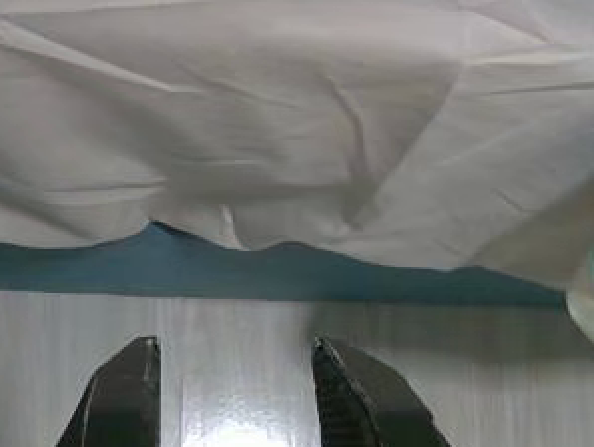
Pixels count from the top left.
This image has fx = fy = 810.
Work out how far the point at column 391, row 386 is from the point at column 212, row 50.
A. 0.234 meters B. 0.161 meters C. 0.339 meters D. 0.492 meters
A
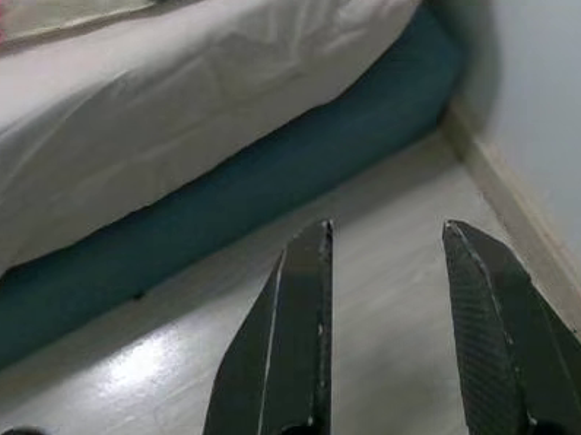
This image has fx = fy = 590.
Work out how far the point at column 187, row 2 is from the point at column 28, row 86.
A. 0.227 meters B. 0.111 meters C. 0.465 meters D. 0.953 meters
B
